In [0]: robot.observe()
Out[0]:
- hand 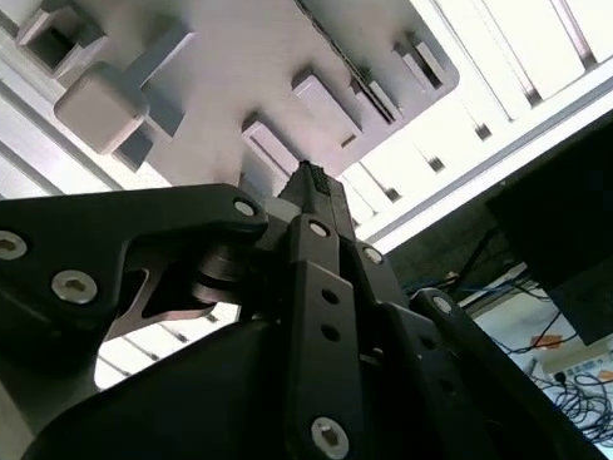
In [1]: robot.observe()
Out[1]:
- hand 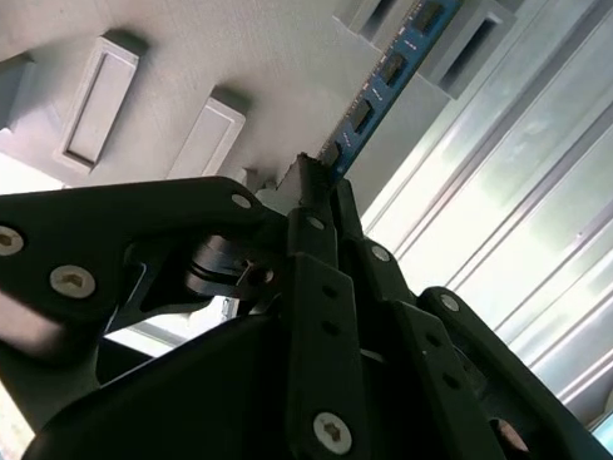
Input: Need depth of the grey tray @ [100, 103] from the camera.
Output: 19.7 cm
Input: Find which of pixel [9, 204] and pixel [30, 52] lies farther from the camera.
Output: Pixel [30, 52]
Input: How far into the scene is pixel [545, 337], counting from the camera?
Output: 29.6 cm
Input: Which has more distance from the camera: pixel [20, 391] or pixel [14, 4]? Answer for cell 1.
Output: Pixel [14, 4]
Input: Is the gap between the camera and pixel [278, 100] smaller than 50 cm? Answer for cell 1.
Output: Yes
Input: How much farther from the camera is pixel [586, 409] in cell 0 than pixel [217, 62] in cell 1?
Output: 139.4 cm
